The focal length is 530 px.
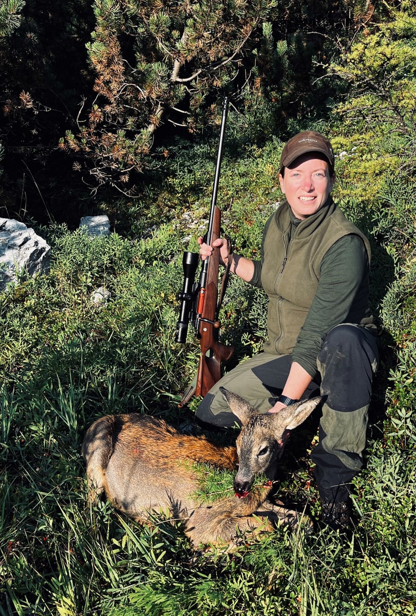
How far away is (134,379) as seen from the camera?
4987 millimetres

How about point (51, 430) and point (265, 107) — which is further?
point (265, 107)

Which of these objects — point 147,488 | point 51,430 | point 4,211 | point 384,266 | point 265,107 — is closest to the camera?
point 147,488

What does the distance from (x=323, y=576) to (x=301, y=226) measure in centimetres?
237

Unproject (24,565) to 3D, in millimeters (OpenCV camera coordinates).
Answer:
(-1117, 1565, 3196)

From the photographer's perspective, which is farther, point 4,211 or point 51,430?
point 4,211

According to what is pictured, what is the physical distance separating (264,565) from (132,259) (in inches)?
195

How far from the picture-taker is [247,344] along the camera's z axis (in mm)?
5322

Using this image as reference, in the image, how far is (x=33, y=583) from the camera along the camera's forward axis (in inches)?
124

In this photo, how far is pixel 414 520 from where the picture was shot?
3103mm

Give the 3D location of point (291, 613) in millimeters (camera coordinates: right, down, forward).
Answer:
(440, 1602, 2728)

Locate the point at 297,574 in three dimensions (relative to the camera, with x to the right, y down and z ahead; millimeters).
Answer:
(482, 1433, 2805)

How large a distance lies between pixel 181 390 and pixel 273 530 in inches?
82.0

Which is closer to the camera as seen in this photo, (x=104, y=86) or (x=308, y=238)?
(x=308, y=238)

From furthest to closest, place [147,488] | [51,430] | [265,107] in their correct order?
[265,107] > [51,430] > [147,488]

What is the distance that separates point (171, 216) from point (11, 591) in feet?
22.2

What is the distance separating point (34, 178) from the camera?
28.4ft

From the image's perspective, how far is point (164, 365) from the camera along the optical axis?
16.8 feet

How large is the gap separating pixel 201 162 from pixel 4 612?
27.7 ft

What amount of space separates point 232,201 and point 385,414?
5.16 m

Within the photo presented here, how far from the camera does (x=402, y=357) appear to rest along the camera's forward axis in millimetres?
4245

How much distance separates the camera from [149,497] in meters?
3.51

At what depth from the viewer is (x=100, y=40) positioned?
7.99 m
